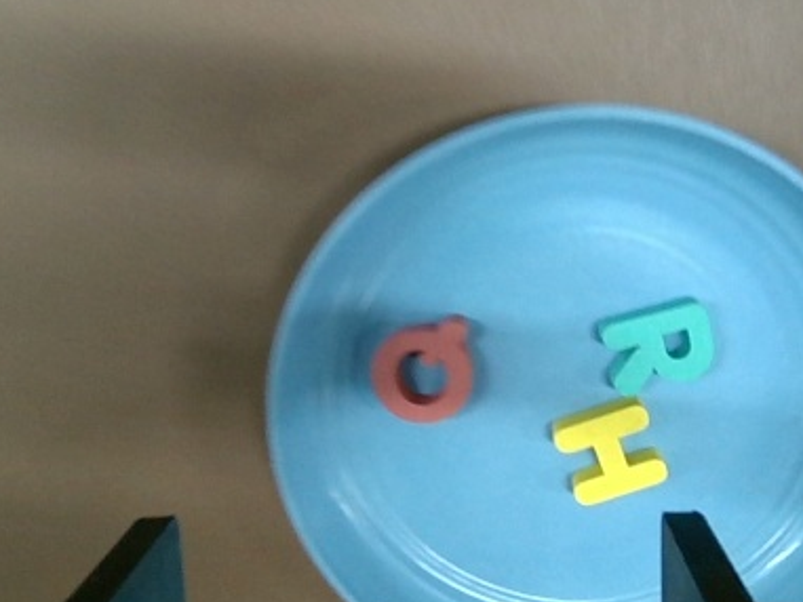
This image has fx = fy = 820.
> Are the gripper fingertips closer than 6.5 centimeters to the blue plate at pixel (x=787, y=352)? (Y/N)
N.
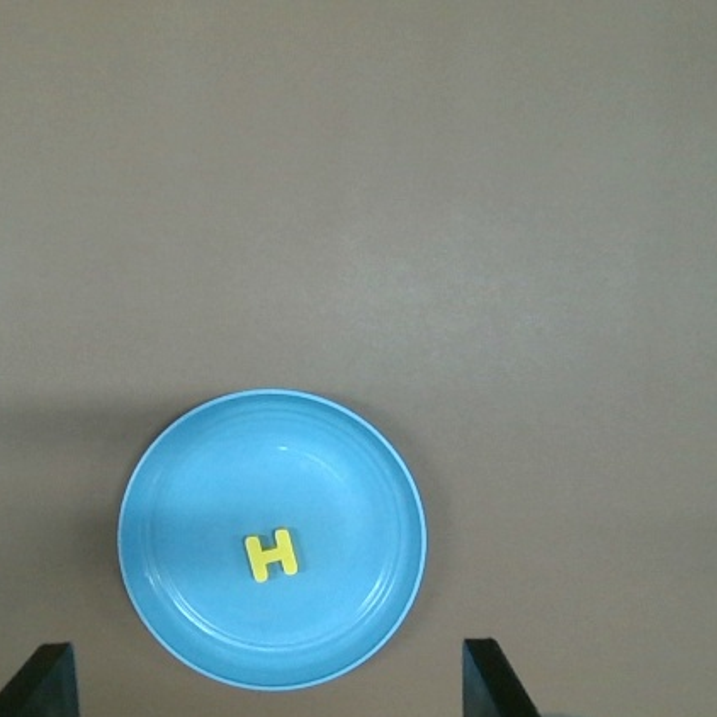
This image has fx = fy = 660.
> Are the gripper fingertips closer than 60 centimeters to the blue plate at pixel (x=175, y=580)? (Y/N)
Y.
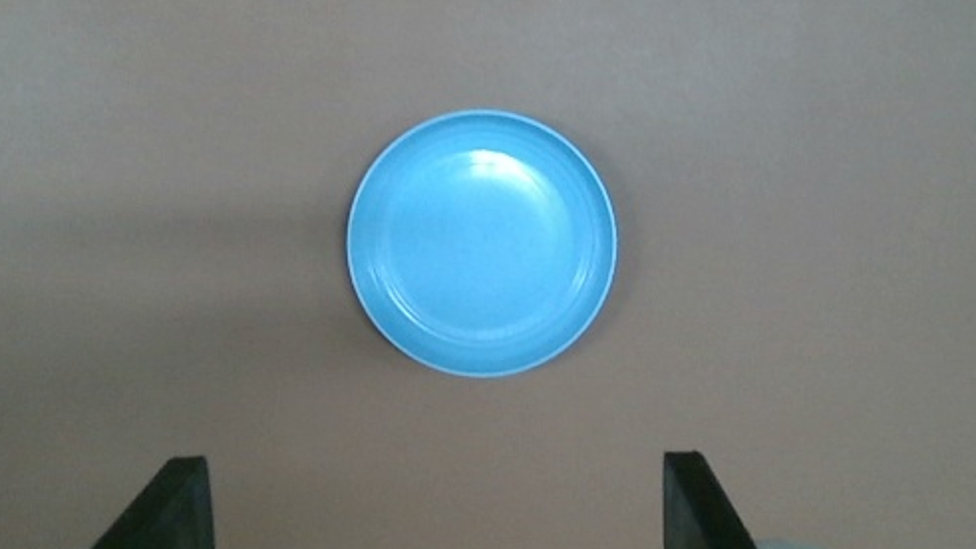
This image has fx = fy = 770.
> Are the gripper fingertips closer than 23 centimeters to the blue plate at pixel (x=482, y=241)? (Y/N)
N.
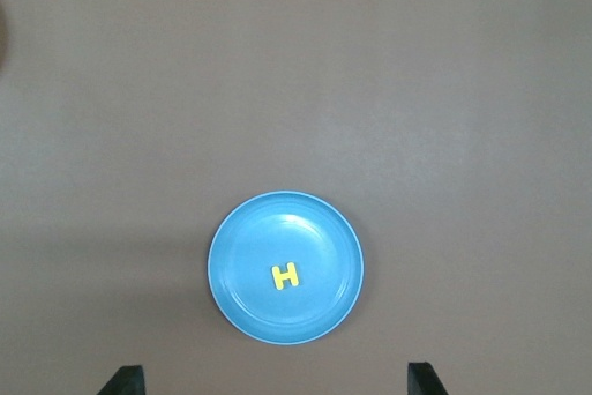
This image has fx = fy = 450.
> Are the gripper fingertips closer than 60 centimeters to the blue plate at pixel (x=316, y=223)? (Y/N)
Y.
